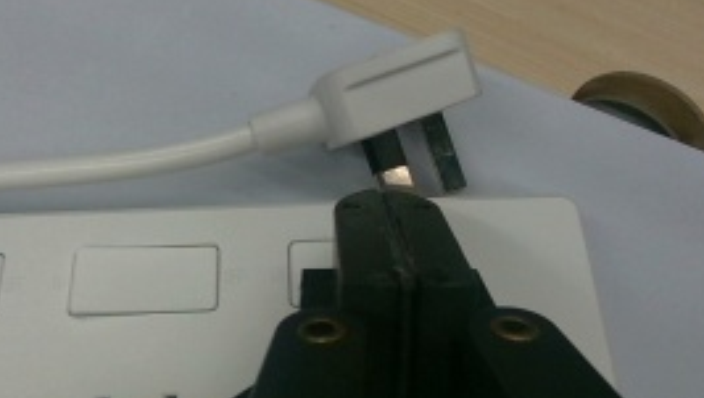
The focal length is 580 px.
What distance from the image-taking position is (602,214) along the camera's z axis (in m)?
0.153

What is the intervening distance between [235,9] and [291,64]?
2.7 centimetres

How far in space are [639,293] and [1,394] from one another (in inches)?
5.70

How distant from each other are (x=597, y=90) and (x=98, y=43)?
0.544 feet

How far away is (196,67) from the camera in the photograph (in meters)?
0.166

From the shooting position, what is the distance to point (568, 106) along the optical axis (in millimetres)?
165

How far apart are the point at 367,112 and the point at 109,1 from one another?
4.00 inches

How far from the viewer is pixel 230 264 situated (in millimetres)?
118

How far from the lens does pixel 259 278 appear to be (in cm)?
11.7

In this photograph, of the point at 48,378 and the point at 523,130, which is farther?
the point at 523,130

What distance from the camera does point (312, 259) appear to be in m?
0.119

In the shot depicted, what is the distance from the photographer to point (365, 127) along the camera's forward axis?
4.91 inches

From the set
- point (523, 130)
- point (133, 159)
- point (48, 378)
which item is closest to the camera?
point (48, 378)

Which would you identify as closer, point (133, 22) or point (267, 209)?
point (267, 209)

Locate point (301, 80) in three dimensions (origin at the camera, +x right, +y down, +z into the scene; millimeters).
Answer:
(-15, -34, 166)

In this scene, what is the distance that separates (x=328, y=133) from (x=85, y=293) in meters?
0.063

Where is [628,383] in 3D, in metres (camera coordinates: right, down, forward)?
(0.065, 0.044, 0.137)

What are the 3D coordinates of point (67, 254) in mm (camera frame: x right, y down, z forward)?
(-59, 12, 117)

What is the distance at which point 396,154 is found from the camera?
0.135 meters

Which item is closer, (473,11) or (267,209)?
(267,209)

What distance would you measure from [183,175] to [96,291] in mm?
46

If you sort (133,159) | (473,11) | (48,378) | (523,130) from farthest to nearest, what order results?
(473,11) > (523,130) > (133,159) > (48,378)

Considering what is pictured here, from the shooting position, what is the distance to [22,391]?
106 millimetres
